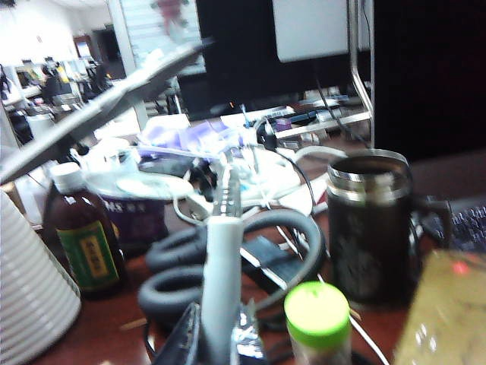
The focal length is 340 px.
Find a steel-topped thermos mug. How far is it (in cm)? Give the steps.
Location: (368, 223)
Opposite edges: (386, 150), (394, 302)
Size in the image = sqrt((394 - 386)^2 + (302 - 150)^2) = 152 px
Actual size: about 16.0 cm
Depth = focal length * actual size / size in the image = 340 * 16.0 / 152 = 35.8 cm
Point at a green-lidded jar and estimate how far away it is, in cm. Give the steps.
Location: (319, 323)
Opposite edges: (286, 322), (350, 322)
Size in the image = 350 - 286 = 64 px
Actual size: about 4.9 cm
Depth = focal length * actual size / size in the image = 340 * 4.9 / 64 = 26.0 cm
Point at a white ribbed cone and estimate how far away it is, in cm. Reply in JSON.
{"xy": [30, 292], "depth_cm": 37.5}
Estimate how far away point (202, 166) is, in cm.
69.3
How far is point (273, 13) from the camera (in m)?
0.804
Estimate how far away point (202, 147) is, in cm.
84.9
